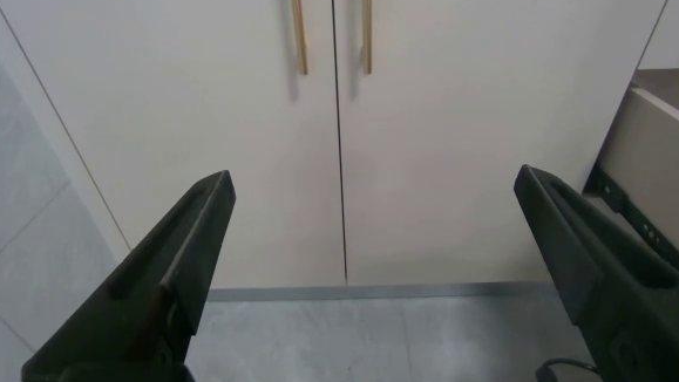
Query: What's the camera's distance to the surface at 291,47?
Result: Approx. 0.50 m.
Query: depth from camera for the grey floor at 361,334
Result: Approx. 0.81 m.
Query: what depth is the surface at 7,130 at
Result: Approx. 0.52 m.
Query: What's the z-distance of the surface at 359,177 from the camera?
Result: Approx. 0.63 m.
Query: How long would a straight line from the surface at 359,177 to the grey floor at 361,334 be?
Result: Approx. 0.38 m.
